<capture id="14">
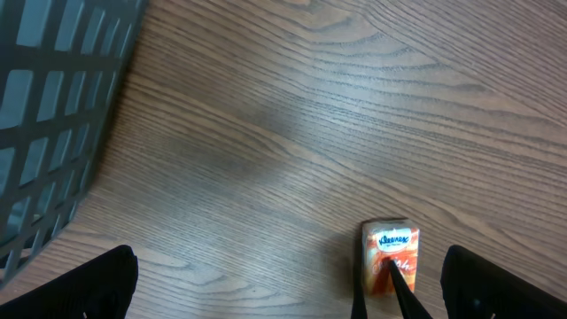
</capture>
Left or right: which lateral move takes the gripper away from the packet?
left
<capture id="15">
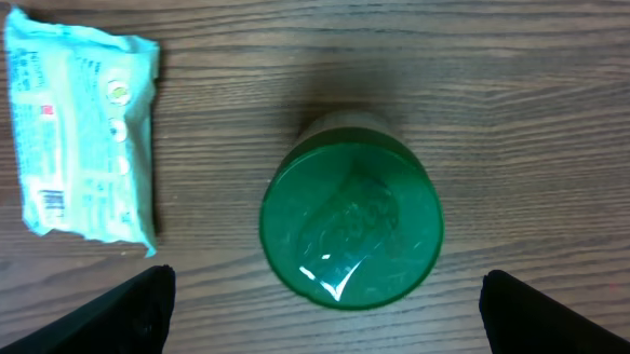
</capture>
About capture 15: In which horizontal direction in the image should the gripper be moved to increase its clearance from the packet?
right
